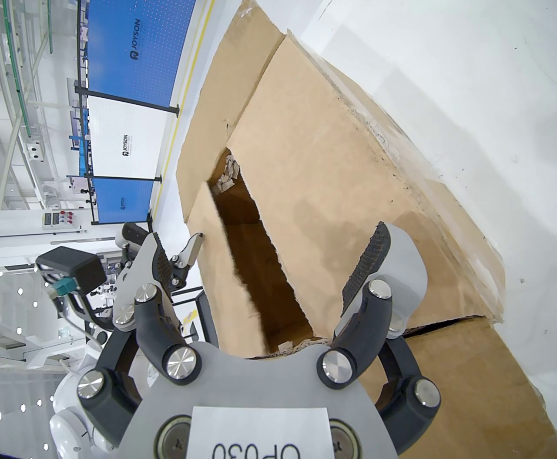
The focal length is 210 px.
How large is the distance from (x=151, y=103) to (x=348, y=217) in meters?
3.230

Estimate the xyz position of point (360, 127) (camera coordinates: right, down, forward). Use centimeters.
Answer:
(4.9, -5.1, 10.9)

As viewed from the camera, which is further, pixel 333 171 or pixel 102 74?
pixel 102 74

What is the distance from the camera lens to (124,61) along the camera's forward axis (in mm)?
2084

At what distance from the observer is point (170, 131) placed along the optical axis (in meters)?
2.960

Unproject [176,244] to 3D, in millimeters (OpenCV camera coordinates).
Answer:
(-1358, 332, 3042)

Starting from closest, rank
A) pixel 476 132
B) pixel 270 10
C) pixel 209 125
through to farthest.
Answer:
1. pixel 476 132
2. pixel 209 125
3. pixel 270 10

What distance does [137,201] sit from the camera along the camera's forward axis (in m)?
3.692

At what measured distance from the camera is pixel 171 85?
8.111 feet

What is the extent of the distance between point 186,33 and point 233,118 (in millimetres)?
2799

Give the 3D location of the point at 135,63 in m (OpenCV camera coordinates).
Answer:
(-1.448, -1.724, 2.138)

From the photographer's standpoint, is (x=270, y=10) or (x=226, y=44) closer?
(x=226, y=44)

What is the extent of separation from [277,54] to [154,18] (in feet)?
9.105

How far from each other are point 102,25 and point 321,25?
2.688 m

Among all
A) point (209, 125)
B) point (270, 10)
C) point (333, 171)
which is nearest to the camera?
point (333, 171)

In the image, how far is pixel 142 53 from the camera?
209.5cm

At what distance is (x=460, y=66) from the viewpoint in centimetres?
19.0

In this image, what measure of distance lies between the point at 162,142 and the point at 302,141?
349.2 cm

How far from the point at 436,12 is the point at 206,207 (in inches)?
14.71

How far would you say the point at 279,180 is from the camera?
155 millimetres

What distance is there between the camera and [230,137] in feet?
0.790

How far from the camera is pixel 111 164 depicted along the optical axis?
297.8cm

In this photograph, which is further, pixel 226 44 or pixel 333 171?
pixel 226 44
